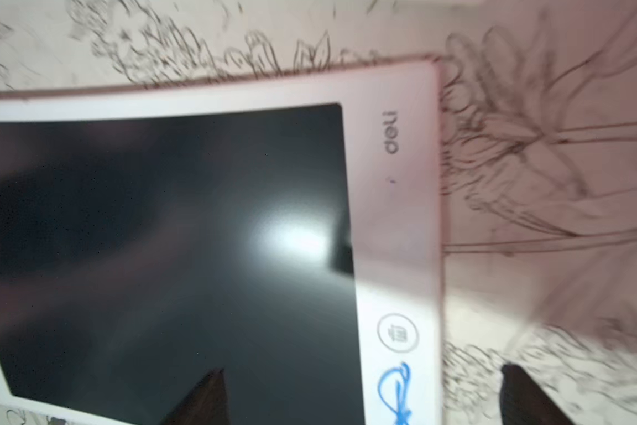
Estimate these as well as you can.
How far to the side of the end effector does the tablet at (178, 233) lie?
7.3 centimetres to the left, roughly.
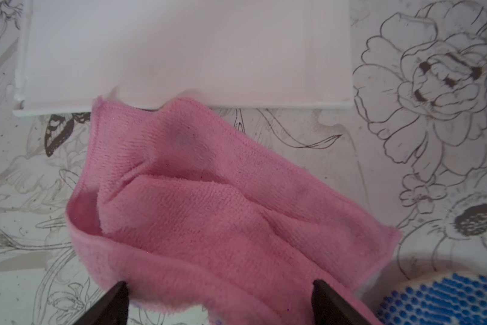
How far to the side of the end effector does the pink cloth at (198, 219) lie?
1.2 centimetres to the left, roughly.
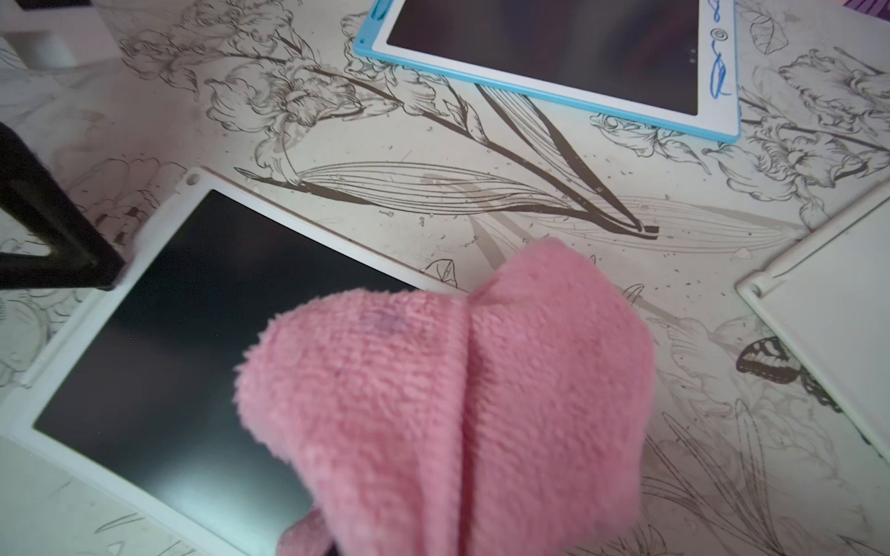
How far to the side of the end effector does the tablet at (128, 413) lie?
15.9 centimetres to the left, roughly.
